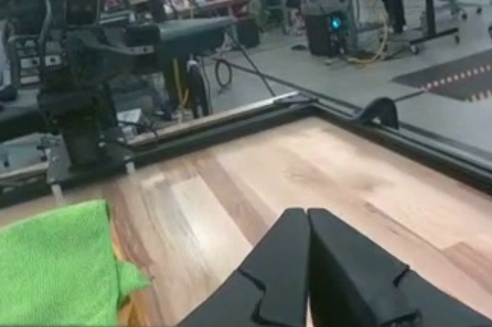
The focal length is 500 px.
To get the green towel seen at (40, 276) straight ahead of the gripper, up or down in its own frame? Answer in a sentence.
To aim directly at the green towel seen at (40, 276), the end effector must shift, in its own frame, down.
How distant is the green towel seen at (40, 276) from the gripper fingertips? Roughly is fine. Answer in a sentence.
From the end effector fingertips to the green towel seen at (40, 276) it is 11 inches.
